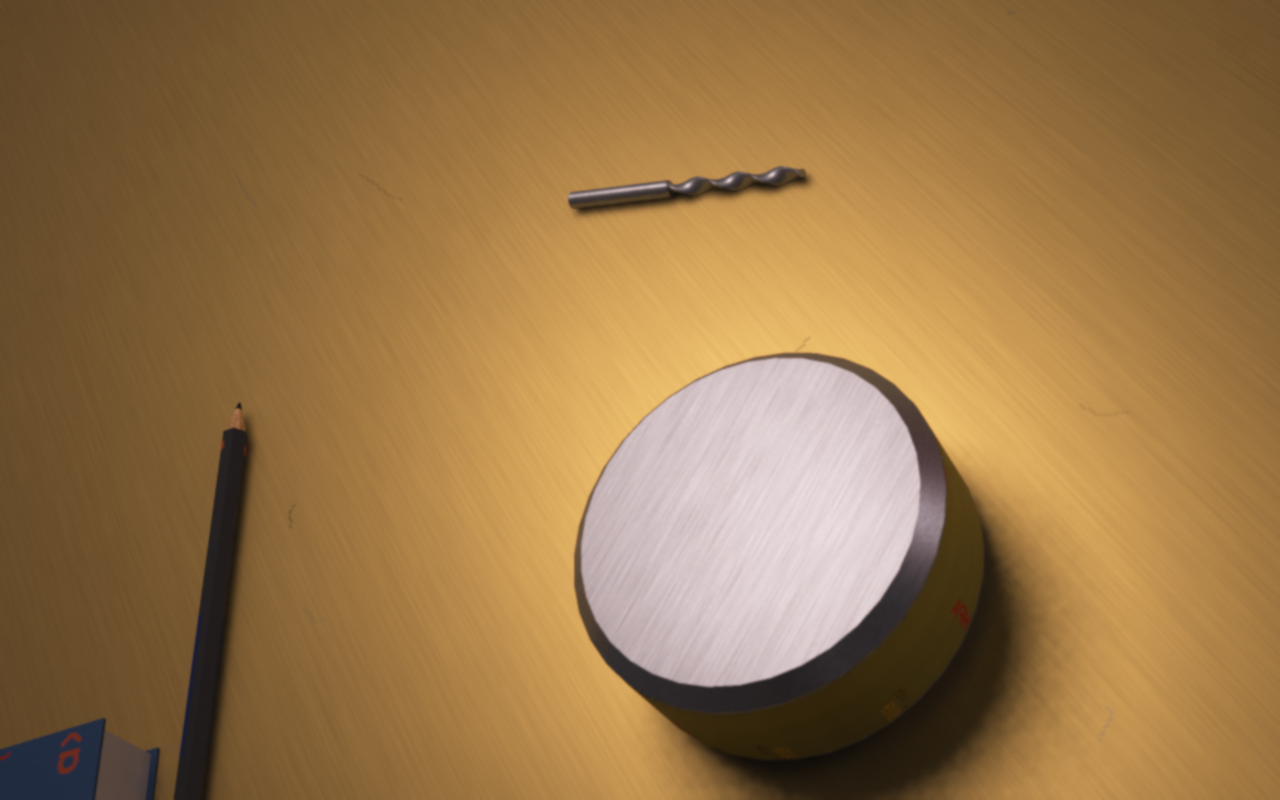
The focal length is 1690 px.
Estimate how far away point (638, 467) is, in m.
0.373
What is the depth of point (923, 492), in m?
0.337
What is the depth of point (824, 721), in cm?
33.9
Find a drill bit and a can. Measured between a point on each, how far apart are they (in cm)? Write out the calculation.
Drill bit: pixel (684, 187), depth ≈ 45.8 cm
Can: pixel (780, 557), depth ≈ 34.4 cm
Difference across the image ≈ 9.1 cm
Depth difference = 45.8 − 34.4 = 11.4 cm
Total distance = √(difference across the image² + depth difference²) = √(9.1² + 11.4²) = 14.6 cm
